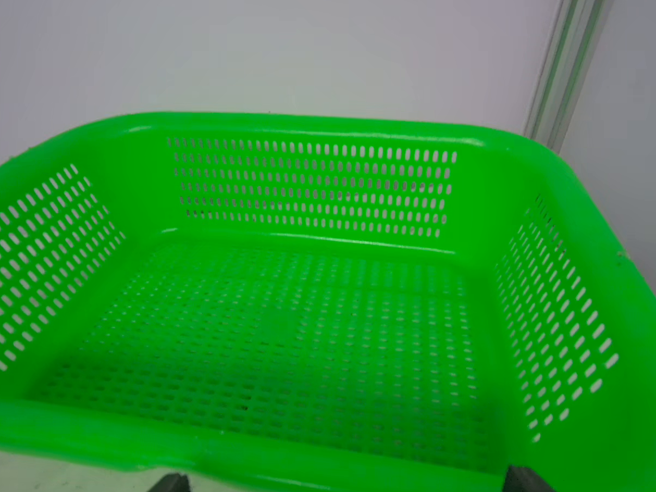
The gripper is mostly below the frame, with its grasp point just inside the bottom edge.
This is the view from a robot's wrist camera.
### how much to move the arm left or right and up or down so it lines up with the green basket near (313,185)
left 0.019 m, up 0.021 m

### Compute the distance along the gripper's forward axis from the finger tips to the green basket near (313,185).
0.222 m

